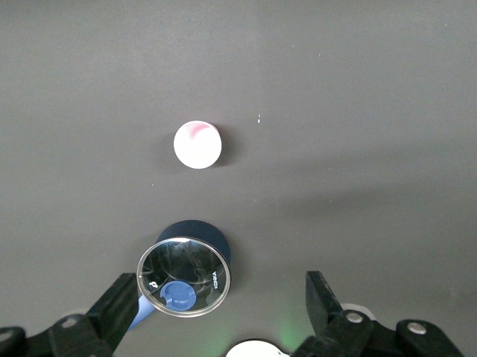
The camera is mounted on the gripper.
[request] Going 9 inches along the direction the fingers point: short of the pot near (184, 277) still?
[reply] Yep.
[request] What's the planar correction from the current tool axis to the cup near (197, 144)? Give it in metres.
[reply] Left 0.060 metres, up 0.095 metres.
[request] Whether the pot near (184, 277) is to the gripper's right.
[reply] Nope.
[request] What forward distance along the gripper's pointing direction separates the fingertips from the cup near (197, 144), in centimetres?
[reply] Approx. 31.3 centimetres.
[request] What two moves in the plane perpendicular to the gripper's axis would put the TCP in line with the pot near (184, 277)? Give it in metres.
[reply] Left 0.090 metres, down 0.137 metres.
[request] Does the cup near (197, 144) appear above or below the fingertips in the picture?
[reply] Above.
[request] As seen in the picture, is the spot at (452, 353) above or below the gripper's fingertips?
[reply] Below.
